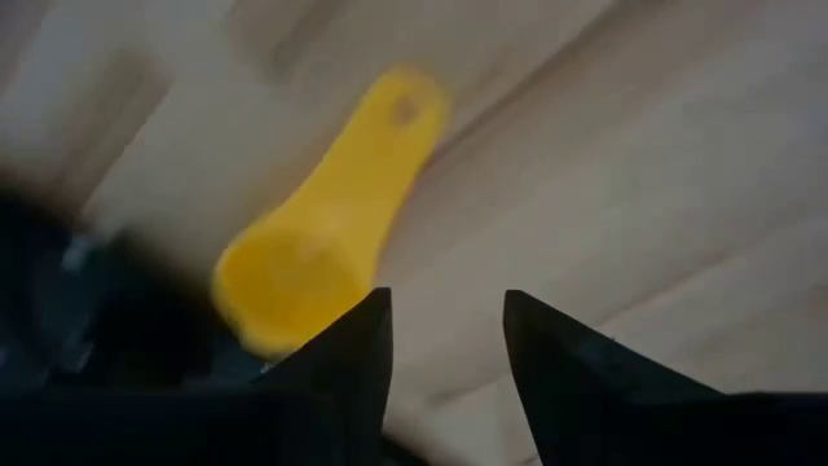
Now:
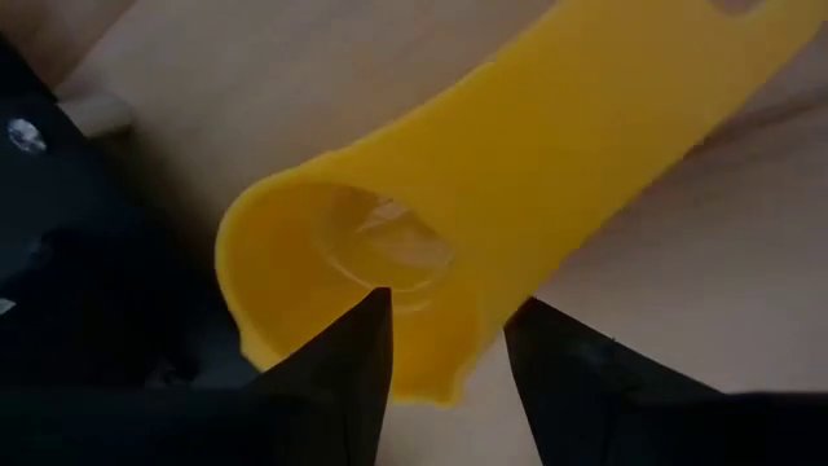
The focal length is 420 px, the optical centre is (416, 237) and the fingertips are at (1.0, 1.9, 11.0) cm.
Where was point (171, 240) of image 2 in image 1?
[174, 295]
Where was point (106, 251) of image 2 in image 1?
[135, 312]
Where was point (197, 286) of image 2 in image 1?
[199, 321]
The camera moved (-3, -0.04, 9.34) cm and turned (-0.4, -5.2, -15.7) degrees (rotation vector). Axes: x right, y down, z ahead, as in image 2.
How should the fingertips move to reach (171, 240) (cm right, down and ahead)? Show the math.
Same point in image 1: (174, 295)
Lens distortion: small
With the camera's turn undone = (174, 295) rotated by (0.4, 5.2, 15.7) degrees = (216, 230)
Parallax in x = 216 − 171 = 45 px
Pixels from centre = 216 − 416 = -200 px
Depth = (focal length × move right − pixels from centre × move ahead) ÷ parallax = (420 × (-3) − (-200) × 9.34) ÷ 45 = (-1260 − (-1868)) ÷ 45 = 608 ÷ 45 = 13.5 cm
Right of the camera = (x − centre x) × depth ÷ focal length = (171 − 416) × 13.5 ÷ 420 = -7.9 cm
Down from the camera = (y − centre y) × depth ÷ focal length = (240 − 237) × 13.5 ÷ 420 = 0.1 cm
Offset = (right, down, depth) − fingertips = (-7.9, 0.1, 13.5) − (1.0, 1.9, 11.0) = (-8.9, -1.8, 2.5) cm
Between the fingers? no
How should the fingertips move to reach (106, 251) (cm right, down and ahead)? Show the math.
Same point in image 1: (135, 312)
Lens distortion: small
With the camera's turn undone = (135, 312) rotated by (0.4, 5.2, 15.7) degrees = (178, 236)
Parallax in x = 178 − 106 = 72 px
Pixels from centre = 178 − 416 = -238 px
Depth = (focal length × move right − pixels from centre × move ahead) ÷ parallax = (420 × (-3) − (-238) × 9.34) ÷ 72 = (-1260 − (-2222.92)) ÷ 72 = 962.92 ÷ 72 = 13.4 cm
Right of the camera ≈ -10.1 cm
Down from the camera ≈ 0.5 cm
Offset = (right, down, depth) − fingertips = (-10.1, 0.5, 13.4) − (1.0, 1.9, 11.0) = (-11.1, -1.4, 2.4) cm
Between the fingers? no
